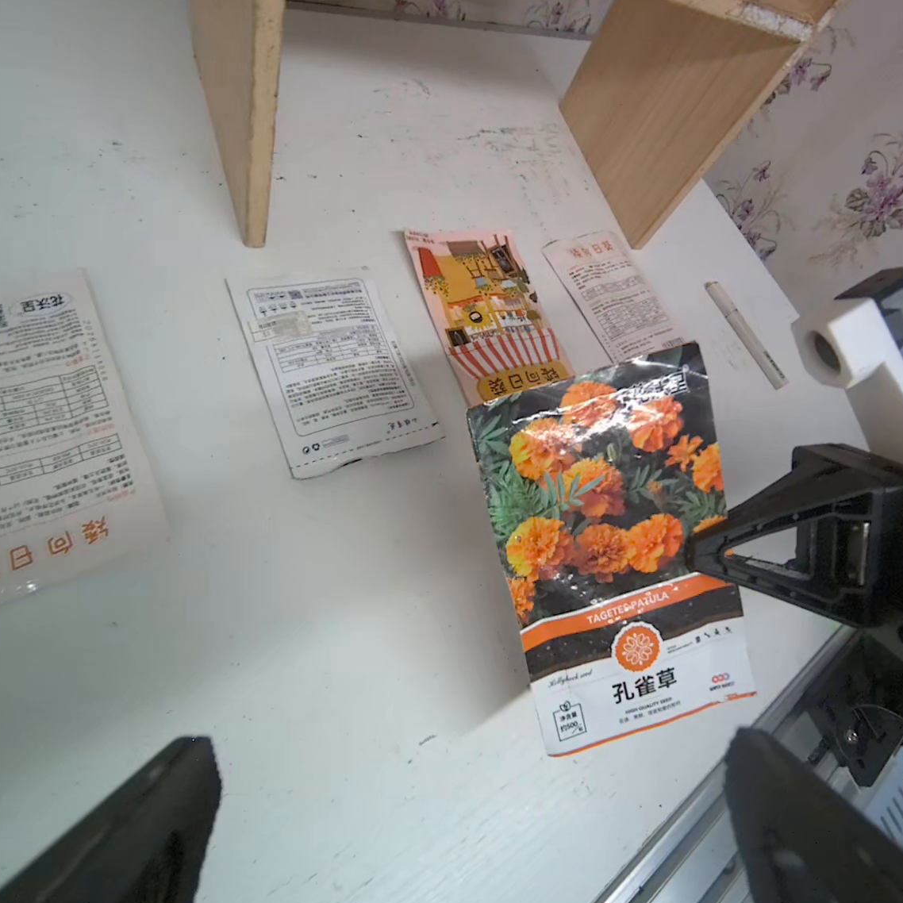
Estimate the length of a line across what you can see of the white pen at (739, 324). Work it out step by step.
Physical span ≈ 13.0 cm
Edge pixels: (710, 282), (782, 385)
Span in pixels = sqrt((782 - 710)^2 + (385 - 282)^2) = 126 px
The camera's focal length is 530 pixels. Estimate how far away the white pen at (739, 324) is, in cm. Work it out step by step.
Distance from the camera = focal length * physical span / span in pixels = 530 * 13.0 / 126 = 54.7 cm
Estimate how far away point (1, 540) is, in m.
0.259
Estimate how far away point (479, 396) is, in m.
0.411
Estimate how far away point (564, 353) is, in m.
0.465
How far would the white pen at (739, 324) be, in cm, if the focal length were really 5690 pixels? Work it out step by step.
Distance from the camera = focal length * physical span / span in pixels = 5690 * 13.0 / 126 = 587.1 cm
